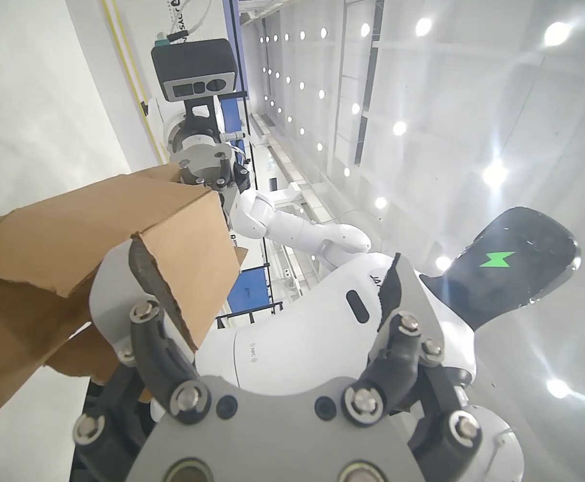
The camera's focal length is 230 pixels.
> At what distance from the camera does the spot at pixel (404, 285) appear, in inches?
4 in.
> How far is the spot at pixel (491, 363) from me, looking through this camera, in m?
3.29 m.
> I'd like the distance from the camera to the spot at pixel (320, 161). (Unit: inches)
272 in.
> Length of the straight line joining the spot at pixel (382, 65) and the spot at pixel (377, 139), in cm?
133 cm.
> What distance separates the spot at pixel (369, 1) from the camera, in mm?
4134 mm.
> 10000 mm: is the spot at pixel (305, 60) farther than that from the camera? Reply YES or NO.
NO.
